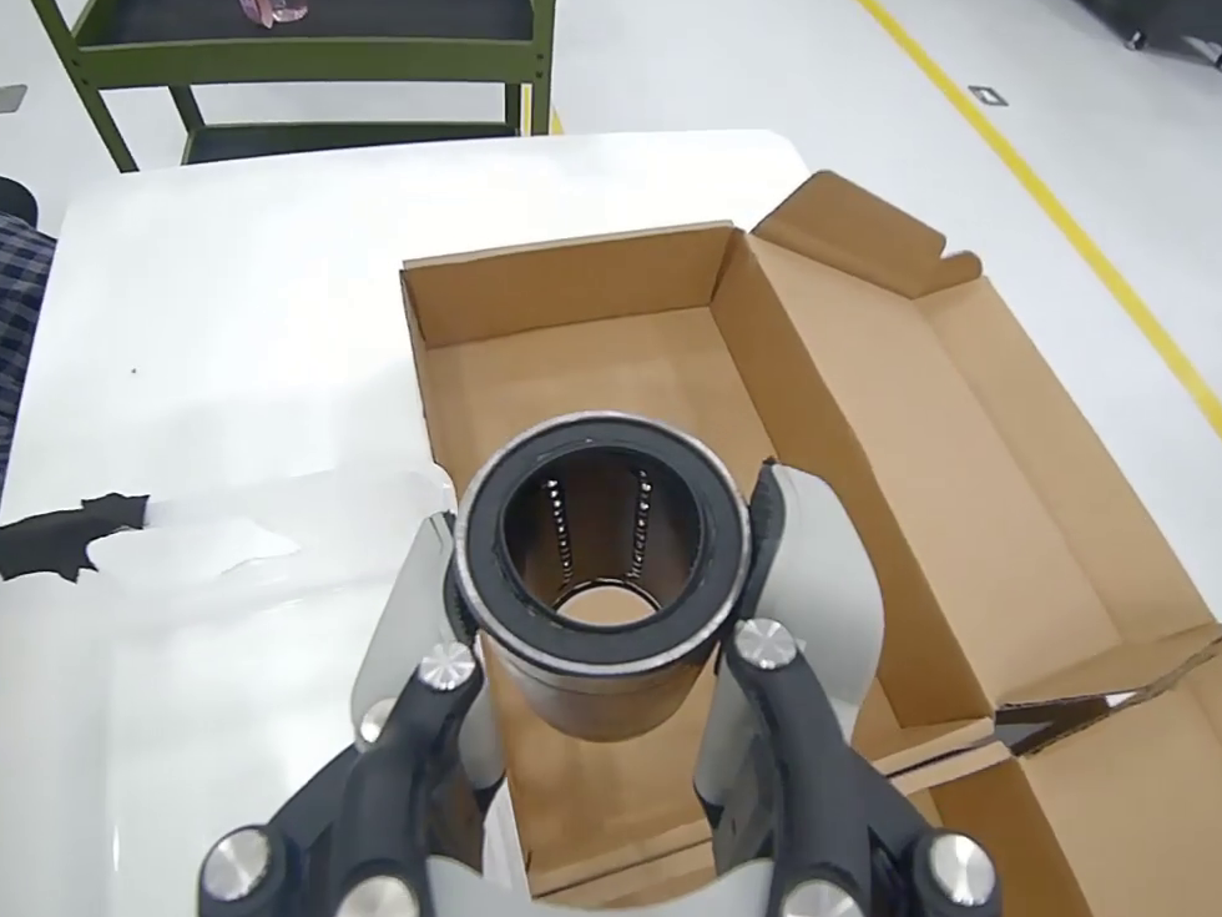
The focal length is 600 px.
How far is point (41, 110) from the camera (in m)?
1.25
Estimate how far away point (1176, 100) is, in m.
2.00
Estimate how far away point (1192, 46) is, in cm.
229.8
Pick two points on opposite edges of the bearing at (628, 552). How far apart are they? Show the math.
Real span ~ 5.2 cm
Opposite edges: (494, 643), (732, 483)
Span in pixels = sqrt((732 - 494)**2 + (643 - 483)**2) = 287 px
